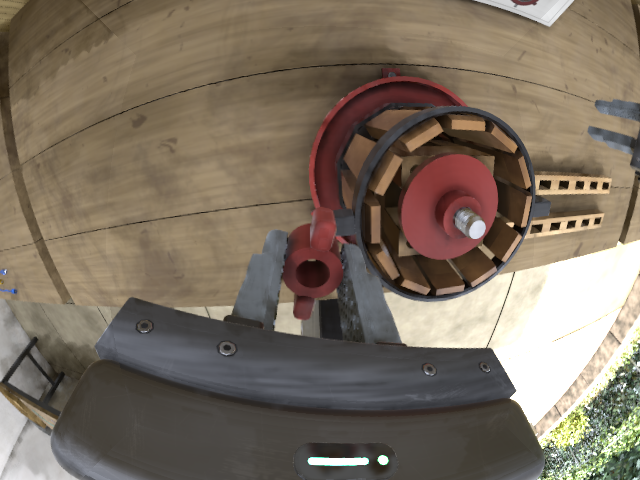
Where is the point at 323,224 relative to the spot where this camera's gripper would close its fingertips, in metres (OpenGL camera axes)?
(0.006, 0.014, 0.036)

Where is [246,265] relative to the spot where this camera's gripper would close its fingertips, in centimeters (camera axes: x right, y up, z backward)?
(-10.3, -3.0, -23.5)

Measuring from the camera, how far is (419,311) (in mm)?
1471

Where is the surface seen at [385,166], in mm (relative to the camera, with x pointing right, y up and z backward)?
(40, 45, -158)

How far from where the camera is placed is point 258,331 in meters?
0.062

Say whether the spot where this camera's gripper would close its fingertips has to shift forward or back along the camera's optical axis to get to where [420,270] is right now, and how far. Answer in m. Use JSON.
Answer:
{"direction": "forward", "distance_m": 0.082}

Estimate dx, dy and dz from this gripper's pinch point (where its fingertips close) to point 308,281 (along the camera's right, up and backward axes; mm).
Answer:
(-1, -14, 13)

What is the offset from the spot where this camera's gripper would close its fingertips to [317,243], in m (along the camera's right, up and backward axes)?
(0.003, 0.005, 0.033)

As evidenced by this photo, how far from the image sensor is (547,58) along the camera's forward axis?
244 millimetres

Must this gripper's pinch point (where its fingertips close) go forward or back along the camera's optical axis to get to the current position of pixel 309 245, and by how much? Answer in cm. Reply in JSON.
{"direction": "back", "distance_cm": 2.6}

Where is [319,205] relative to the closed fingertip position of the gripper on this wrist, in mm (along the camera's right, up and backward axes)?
(4, 44, -140)

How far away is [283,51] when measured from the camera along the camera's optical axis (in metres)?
0.261

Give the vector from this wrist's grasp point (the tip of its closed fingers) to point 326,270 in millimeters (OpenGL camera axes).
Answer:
(8, -9, 10)

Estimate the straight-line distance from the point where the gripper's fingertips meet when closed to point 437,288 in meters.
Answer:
0.114

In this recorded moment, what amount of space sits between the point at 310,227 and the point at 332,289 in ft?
0.109

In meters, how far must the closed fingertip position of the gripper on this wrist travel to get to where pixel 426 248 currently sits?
0.097

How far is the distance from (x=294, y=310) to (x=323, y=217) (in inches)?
2.07

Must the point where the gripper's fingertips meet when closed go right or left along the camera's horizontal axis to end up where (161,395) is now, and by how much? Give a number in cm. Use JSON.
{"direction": "left", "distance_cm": 2.5}

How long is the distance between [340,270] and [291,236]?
34 mm

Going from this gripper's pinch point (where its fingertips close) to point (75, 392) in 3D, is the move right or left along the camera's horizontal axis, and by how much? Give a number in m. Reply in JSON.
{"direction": "left", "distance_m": 0.042}
